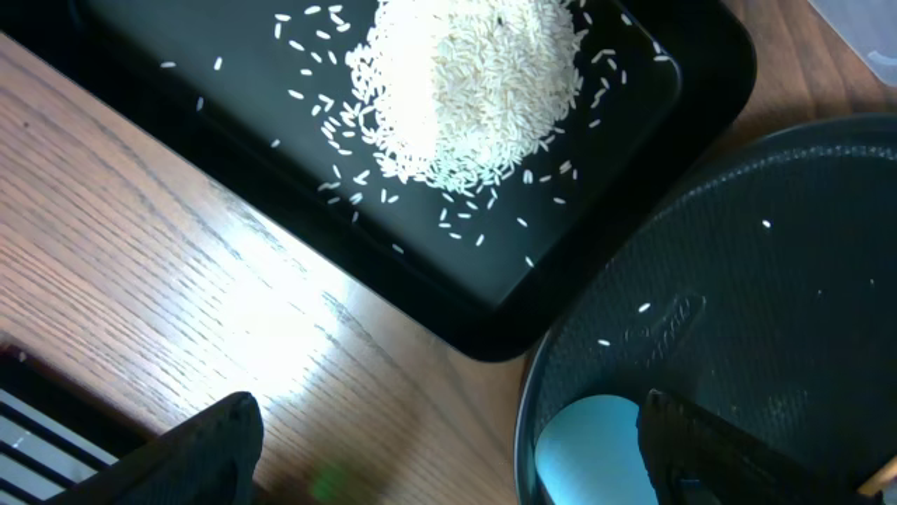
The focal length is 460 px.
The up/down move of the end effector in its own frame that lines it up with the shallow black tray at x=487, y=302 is 0.063 metres down.
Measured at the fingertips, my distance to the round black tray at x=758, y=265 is 0.244 metres.
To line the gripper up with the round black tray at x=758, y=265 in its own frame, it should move 0.178 metres right and 0.049 metres down.
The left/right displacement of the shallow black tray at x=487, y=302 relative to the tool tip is 0.020 metres right.
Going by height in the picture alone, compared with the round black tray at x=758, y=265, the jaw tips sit lower.
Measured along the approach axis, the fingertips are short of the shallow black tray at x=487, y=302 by 0.144 metres.
